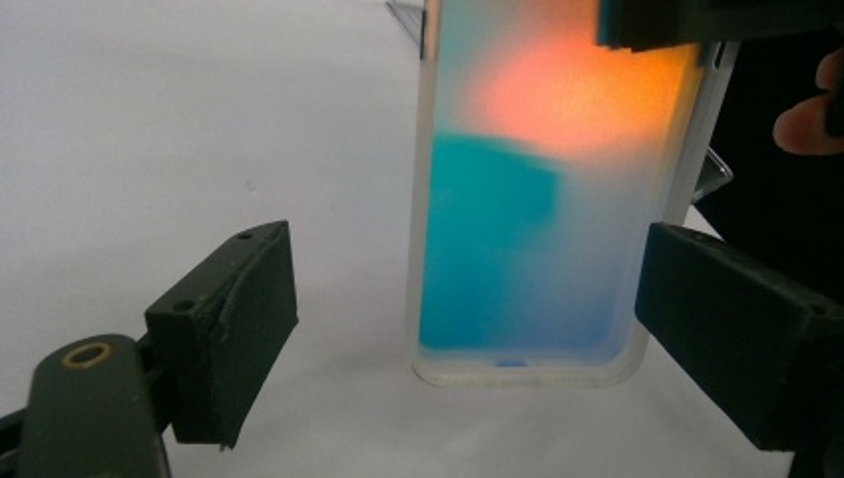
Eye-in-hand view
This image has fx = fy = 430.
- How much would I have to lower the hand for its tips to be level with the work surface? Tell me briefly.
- The drop is 7.2 centimeters.
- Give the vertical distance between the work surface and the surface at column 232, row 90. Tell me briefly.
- Its height is 0.0 centimeters.
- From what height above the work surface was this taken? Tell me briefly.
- The camera is at 14.6 centimeters.
